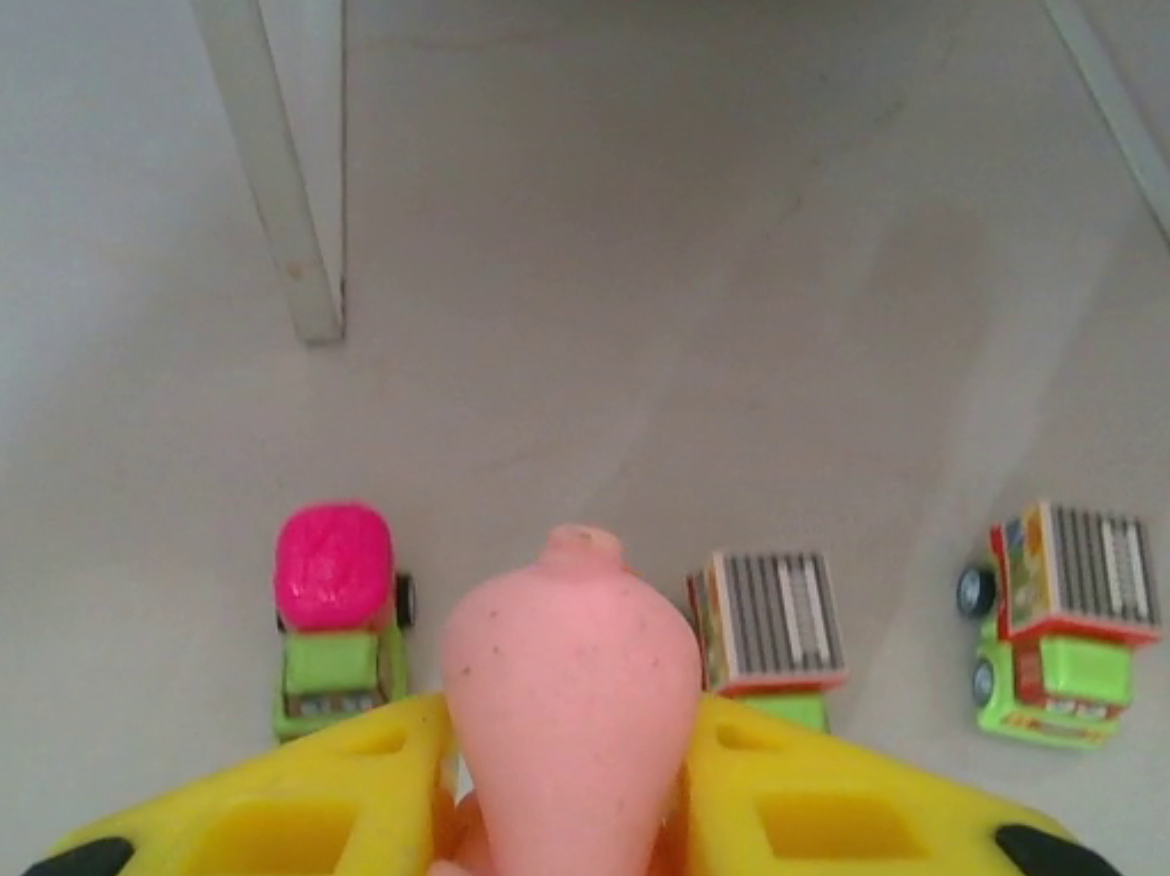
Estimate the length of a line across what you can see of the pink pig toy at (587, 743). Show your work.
Actual size ≈ 2.0 cm
Endpoints: (458, 738), (687, 748)
Size in pixels = √((687 - 458)² + (748 - 738)²) = 229 px
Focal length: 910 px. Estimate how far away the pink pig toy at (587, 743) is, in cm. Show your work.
Distance = focal length × actual size / size in pixels = 910 × 2.0 / 229 = 7.9 cm
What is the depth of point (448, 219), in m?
0.282
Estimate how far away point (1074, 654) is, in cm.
19.9
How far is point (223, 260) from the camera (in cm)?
26.9
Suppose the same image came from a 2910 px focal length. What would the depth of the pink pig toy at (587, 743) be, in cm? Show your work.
Distance = focal length × actual size / size in pixels = 2910 × 2.0 / 229 = 25.4 cm
